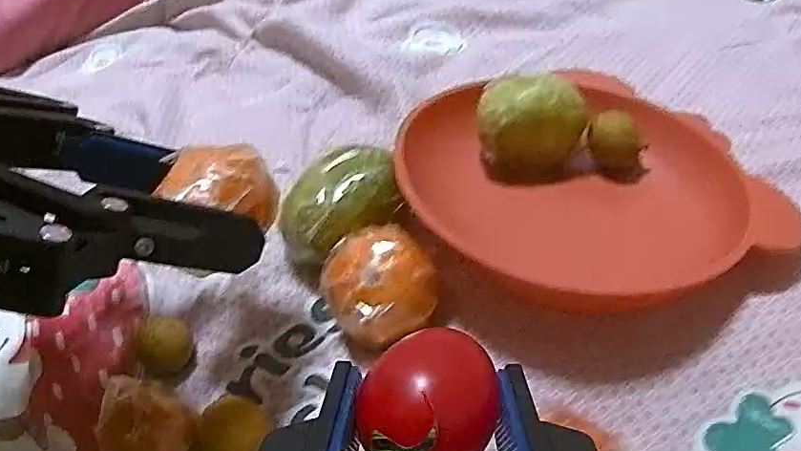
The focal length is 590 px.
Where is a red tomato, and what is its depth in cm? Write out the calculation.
Pixel: (427, 407)
Edges: (367, 450), (494, 365)
Span in the image = √((494 − 367)² + (450 − 365)²) = 153 px
True span ≈ 2.9 cm
Depth = focal length × true span / span in the image = 590 × 2.9 / 153 = 11.2 cm
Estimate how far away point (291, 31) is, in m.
0.34
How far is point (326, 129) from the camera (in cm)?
29.5
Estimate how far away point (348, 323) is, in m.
0.19
